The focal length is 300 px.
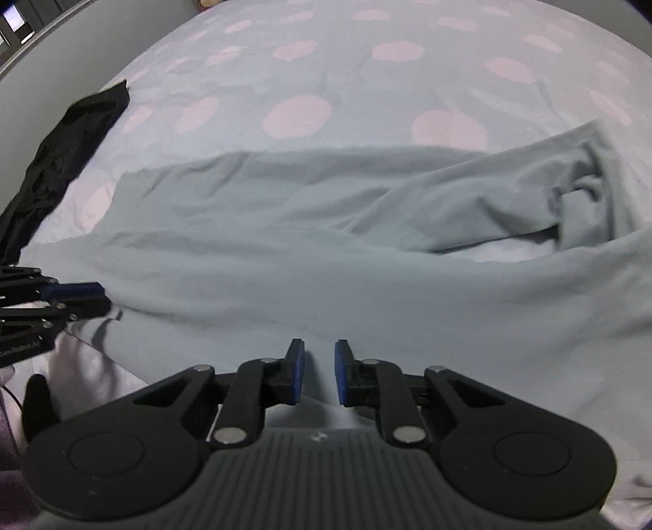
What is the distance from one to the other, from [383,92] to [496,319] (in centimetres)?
24.3

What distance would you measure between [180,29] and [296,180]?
37.85 inches

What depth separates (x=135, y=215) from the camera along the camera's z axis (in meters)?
0.27

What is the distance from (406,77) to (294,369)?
0.32 metres

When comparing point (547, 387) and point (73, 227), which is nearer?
point (547, 387)

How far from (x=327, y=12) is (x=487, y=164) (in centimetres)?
49.0

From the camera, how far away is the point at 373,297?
0.575 ft

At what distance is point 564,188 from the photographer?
0.505 ft

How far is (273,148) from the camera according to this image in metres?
0.26

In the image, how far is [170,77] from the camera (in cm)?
42.3

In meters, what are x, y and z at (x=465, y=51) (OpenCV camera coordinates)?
(0.191, -0.292, 0.286)

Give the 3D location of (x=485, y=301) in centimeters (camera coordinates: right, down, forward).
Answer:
(9.1, 1.5, 15.0)

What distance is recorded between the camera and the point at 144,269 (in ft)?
0.75

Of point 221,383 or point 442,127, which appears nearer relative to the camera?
point 221,383

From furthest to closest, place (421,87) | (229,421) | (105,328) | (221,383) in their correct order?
(421,87)
(105,328)
(221,383)
(229,421)

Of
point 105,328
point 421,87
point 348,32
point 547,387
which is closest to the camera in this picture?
point 547,387

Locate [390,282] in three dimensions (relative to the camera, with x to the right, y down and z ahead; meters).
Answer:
(0.042, 0.005, 0.176)

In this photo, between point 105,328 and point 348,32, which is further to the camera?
point 348,32

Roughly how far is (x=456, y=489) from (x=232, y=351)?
0.17 m

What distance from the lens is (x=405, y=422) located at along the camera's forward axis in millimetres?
61

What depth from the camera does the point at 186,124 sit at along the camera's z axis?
1.044 feet

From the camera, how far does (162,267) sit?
0.23m

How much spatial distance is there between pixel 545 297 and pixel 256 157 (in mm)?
248
